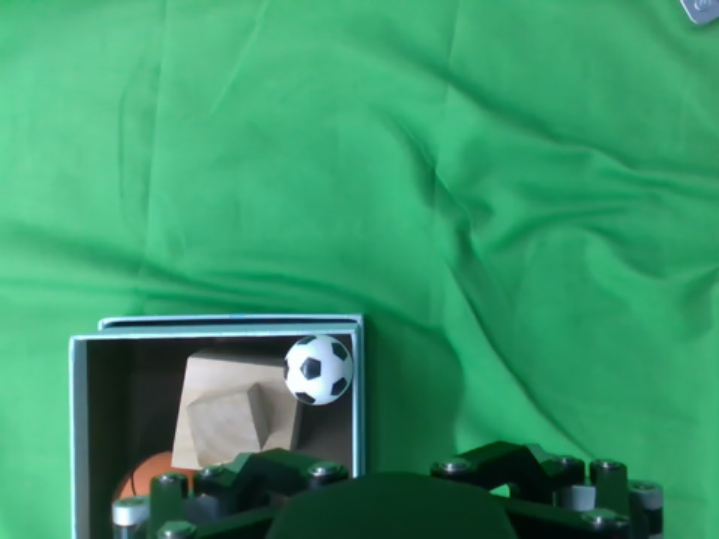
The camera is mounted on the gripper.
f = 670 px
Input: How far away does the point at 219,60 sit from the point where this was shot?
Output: 426mm.
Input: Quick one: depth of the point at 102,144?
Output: 429mm.
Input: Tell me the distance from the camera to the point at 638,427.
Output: 413mm.
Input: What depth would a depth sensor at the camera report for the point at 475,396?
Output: 418mm.
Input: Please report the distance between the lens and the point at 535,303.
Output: 416mm.
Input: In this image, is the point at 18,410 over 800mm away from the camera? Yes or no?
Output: No.
